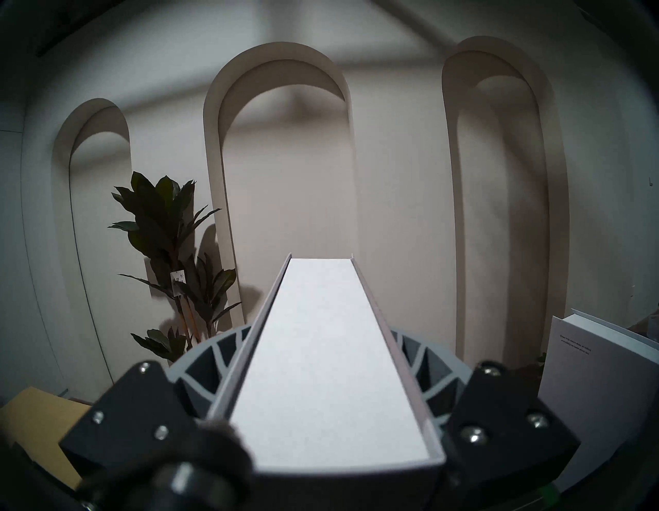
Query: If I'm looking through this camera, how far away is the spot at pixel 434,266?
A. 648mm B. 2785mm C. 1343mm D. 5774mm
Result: C
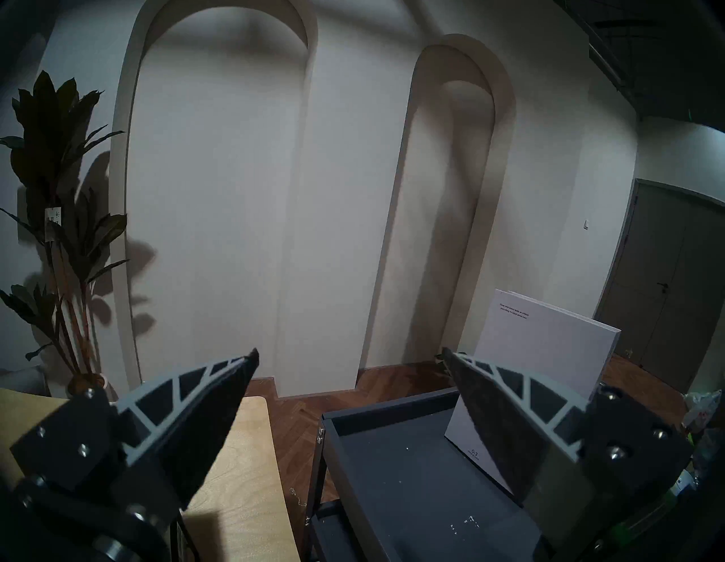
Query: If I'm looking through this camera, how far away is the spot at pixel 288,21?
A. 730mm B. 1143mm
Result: B
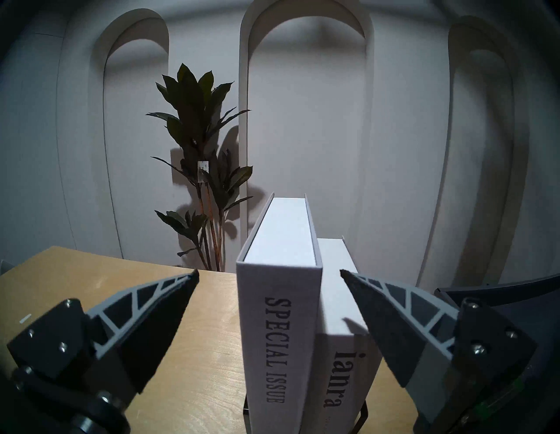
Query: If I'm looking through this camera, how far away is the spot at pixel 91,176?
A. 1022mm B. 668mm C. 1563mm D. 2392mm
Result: C
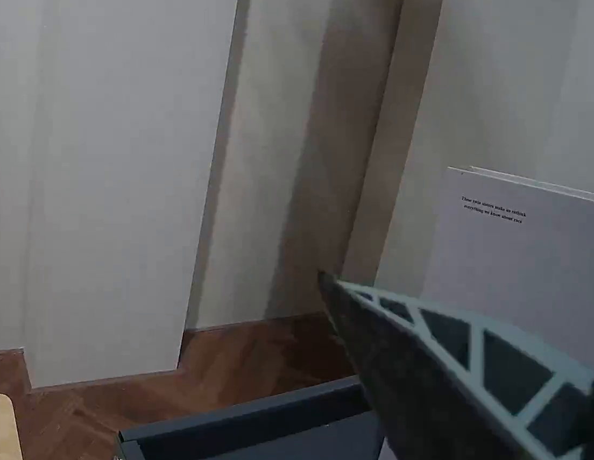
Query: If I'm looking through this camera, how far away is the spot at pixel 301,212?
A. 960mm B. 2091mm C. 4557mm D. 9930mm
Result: B
